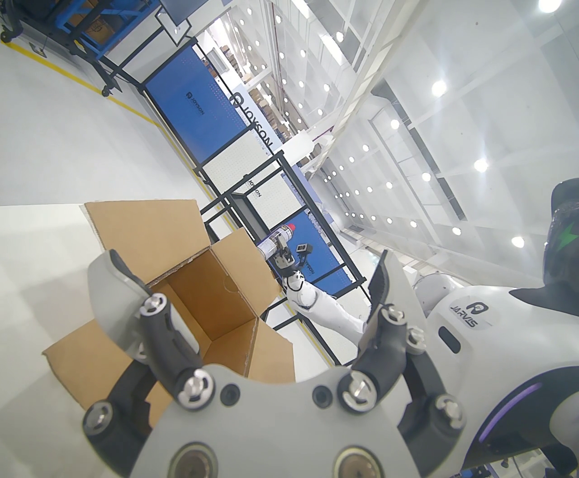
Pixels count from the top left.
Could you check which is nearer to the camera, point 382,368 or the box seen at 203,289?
That's point 382,368.

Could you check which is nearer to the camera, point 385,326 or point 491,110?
That's point 385,326.

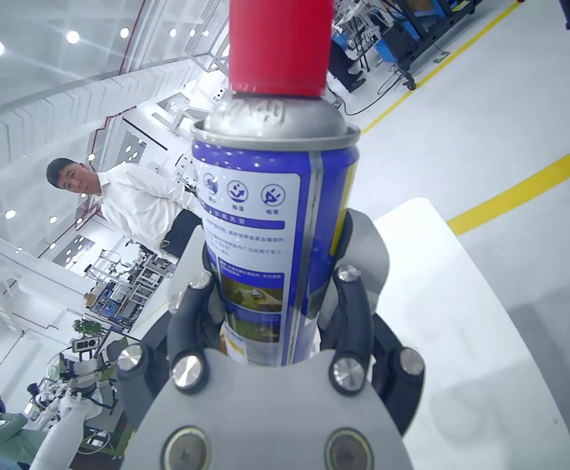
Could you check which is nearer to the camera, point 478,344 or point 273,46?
That's point 273,46.

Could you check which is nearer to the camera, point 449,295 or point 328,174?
That's point 328,174.

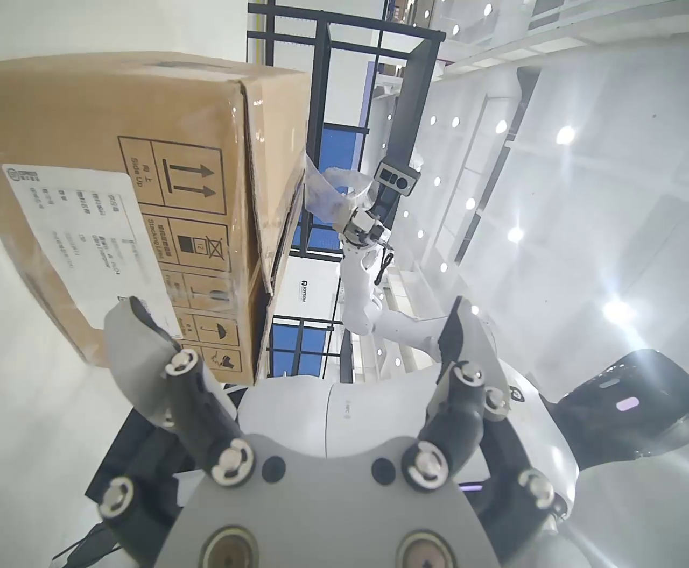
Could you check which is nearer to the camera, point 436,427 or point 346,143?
That's point 436,427.

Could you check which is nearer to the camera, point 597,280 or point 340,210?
That's point 340,210.

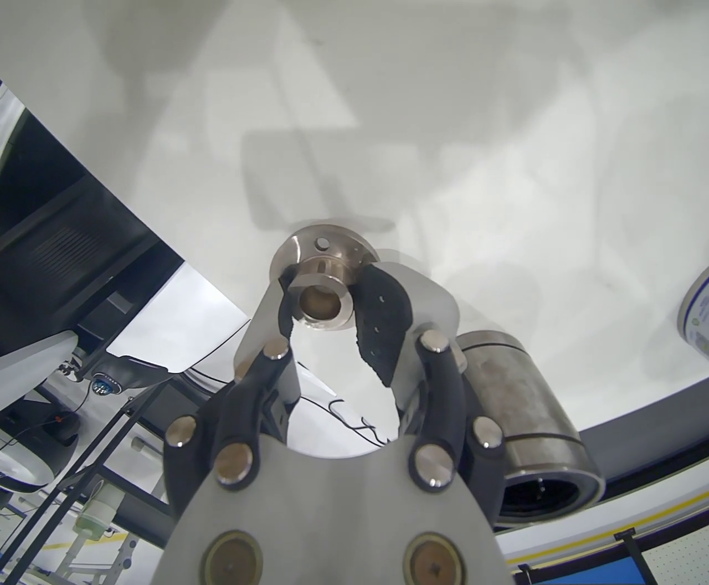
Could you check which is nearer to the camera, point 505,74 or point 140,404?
That's point 505,74.

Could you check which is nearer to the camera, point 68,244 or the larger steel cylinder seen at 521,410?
That's the larger steel cylinder seen at 521,410.

